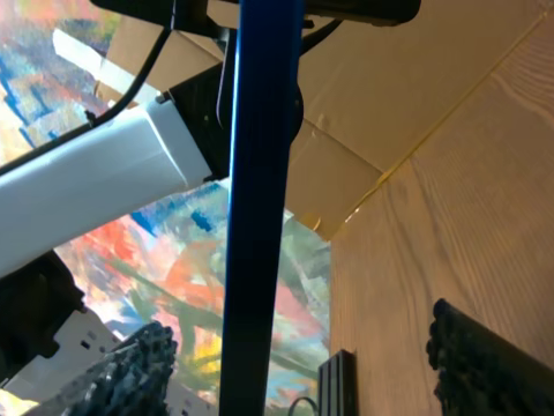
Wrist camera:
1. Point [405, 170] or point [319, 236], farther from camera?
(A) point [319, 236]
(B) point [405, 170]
A
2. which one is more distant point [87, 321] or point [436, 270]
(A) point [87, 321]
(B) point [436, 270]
B
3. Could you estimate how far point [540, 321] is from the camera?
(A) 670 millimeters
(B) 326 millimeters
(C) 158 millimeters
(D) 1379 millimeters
B
